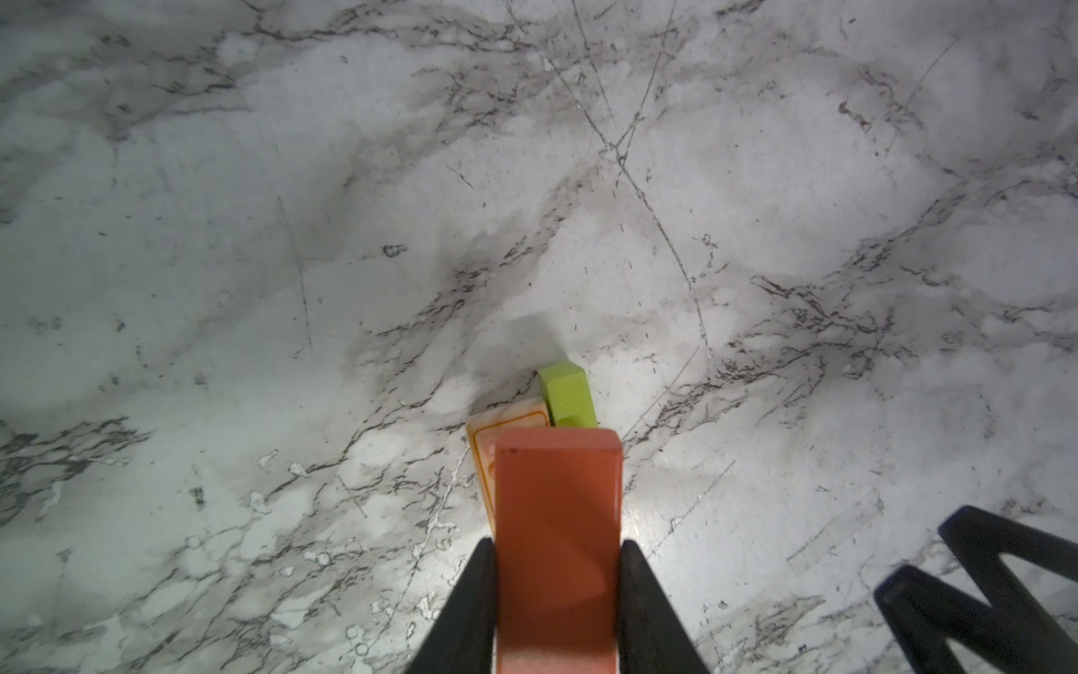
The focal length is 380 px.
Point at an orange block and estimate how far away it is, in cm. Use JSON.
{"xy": [559, 467], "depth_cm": 8.6}
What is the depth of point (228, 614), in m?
0.149
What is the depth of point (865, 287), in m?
0.182
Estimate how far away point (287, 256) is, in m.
0.144
